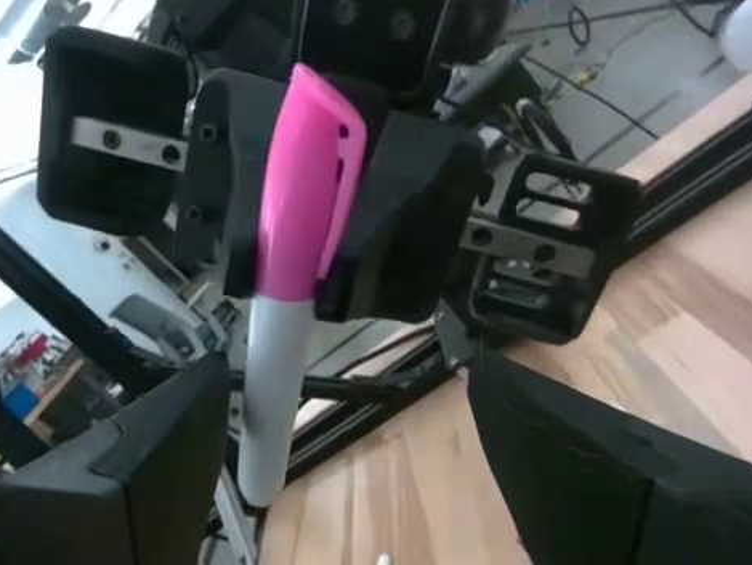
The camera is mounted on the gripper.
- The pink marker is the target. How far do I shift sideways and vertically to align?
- Shift it 0.007m to the left and 0.046m up.
